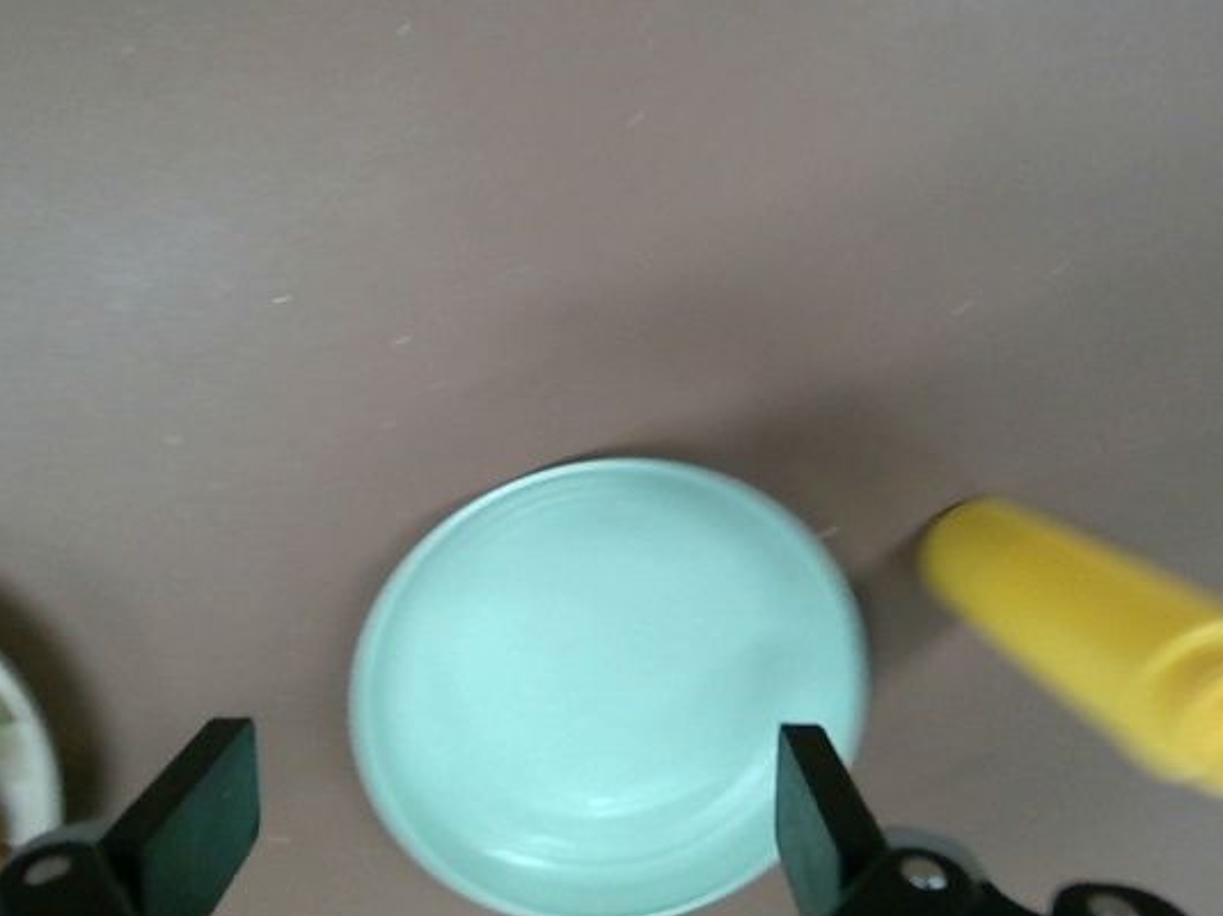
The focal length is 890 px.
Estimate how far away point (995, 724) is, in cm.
39.2
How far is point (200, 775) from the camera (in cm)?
12.8
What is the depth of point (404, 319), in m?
0.338
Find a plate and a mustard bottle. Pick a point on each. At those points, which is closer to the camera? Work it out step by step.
Plate: at (587, 658), depth: about 36.4 cm
Mustard bottle: at (1198, 685), depth: about 23.0 cm
Comparison: 23.0 < 36.4
Closer to the camera: mustard bottle
